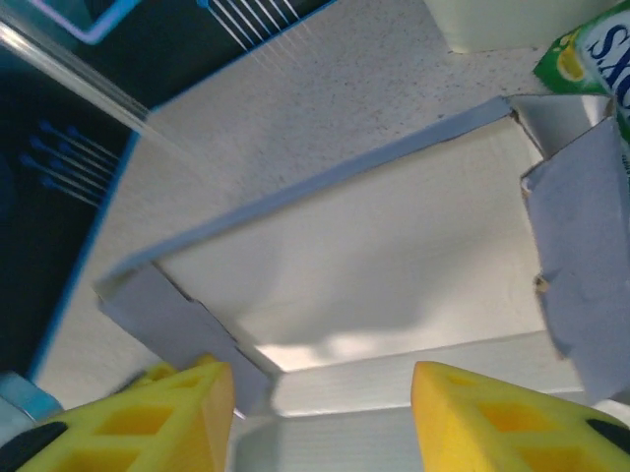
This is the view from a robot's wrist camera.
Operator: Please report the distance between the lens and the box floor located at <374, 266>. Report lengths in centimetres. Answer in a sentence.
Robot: The distance from the camera to the box floor located at <374, 266> is 18.1 cm.
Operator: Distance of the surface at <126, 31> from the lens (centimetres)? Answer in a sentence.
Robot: The distance between the lens and the surface at <126, 31> is 63.4 cm.
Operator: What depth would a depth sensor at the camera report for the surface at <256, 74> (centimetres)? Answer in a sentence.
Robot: Looking through the camera, the surface at <256, 74> is about 54.6 cm away.
